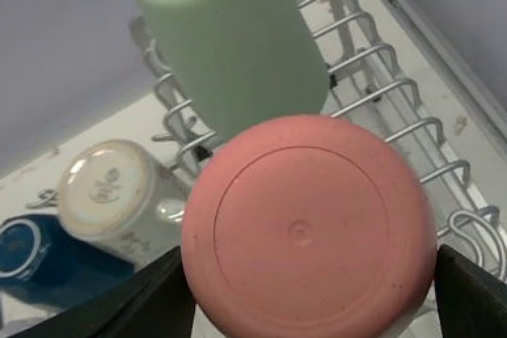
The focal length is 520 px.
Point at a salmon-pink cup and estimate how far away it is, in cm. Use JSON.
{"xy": [309, 232], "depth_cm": 11.4}
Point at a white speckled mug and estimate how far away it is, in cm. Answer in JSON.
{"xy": [119, 201], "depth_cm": 39.6}
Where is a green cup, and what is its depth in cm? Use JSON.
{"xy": [222, 16], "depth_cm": 21.0}
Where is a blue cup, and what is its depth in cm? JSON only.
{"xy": [38, 265], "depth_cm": 39.8}
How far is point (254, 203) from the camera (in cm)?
11.6
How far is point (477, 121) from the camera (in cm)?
54.3
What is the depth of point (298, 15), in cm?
24.5
